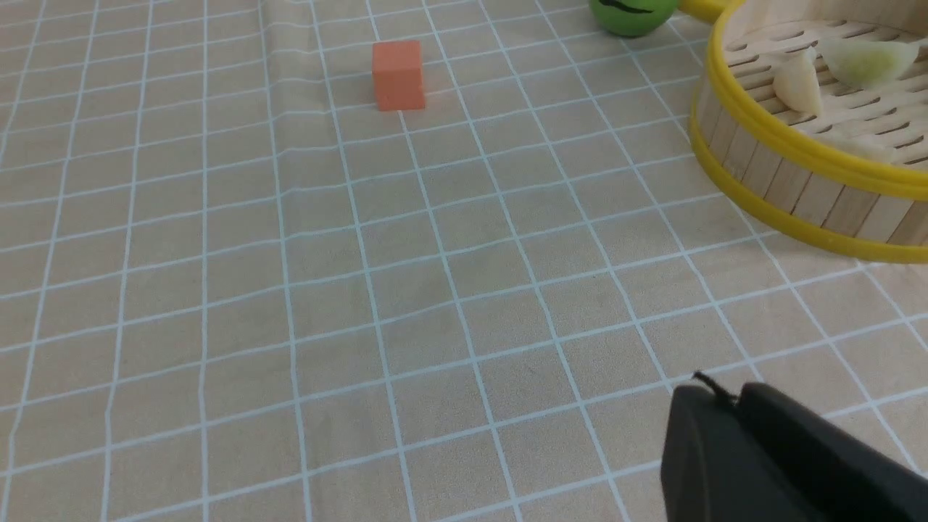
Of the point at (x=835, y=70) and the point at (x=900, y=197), the point at (x=835, y=70) is lower.
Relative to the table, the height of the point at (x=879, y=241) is 1.6 centimetres.
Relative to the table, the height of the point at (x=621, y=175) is 0.0 centimetres.
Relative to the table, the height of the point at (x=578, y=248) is 0.0 centimetres.
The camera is 31.5 centimetres above the table.
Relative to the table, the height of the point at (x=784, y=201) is 2.1 centimetres.
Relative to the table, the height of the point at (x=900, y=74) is 3.1 centimetres.
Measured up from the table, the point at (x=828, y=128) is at 2.6 centimetres.
